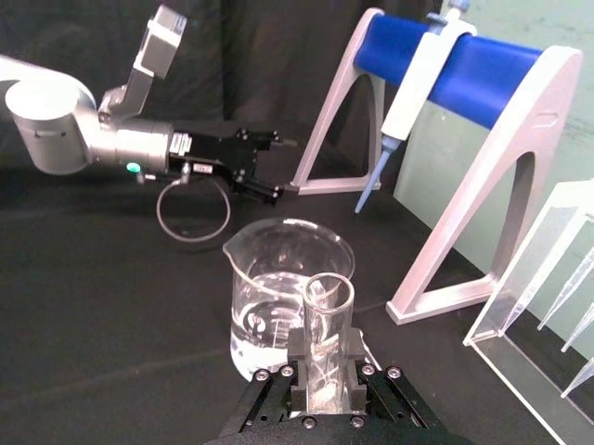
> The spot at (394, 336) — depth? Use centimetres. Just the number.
37.7
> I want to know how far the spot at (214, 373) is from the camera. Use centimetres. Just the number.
31.6
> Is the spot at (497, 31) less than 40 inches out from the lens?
Yes.
